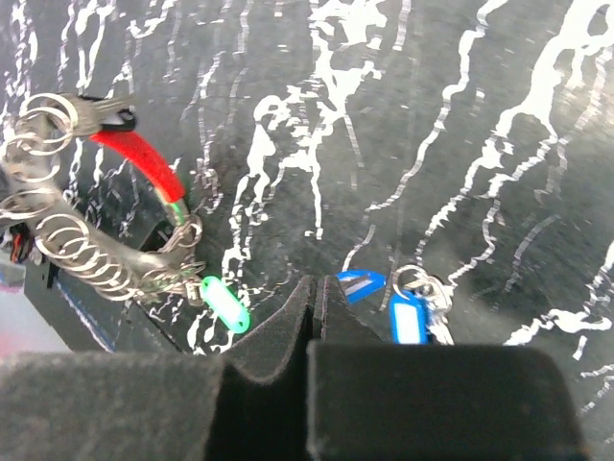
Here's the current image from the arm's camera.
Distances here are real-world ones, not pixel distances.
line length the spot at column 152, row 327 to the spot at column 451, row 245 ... 0.277 m
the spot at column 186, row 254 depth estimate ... 0.307 m
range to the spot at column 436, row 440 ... 0.029 m
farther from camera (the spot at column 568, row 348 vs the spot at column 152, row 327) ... the spot at column 152, row 327
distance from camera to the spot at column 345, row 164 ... 0.230 m
